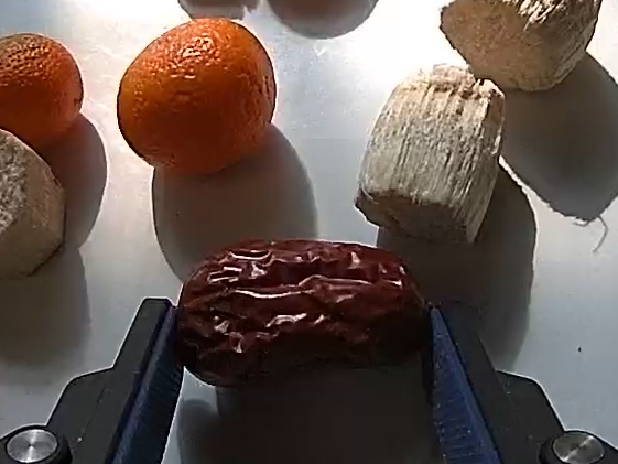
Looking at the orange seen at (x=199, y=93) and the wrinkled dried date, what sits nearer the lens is the wrinkled dried date.
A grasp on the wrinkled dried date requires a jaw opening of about 0.9 in.
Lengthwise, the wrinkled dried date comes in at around 1.7 in.
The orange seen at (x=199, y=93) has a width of 1.4 in.
